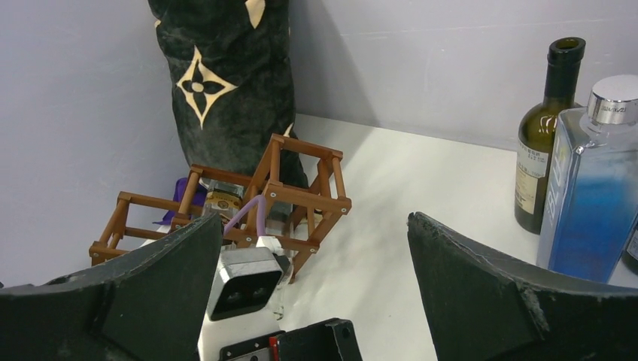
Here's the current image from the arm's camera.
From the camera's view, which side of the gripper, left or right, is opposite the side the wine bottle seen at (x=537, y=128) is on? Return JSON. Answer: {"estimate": "left"}
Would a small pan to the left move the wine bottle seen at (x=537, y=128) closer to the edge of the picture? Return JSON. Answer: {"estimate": "yes"}
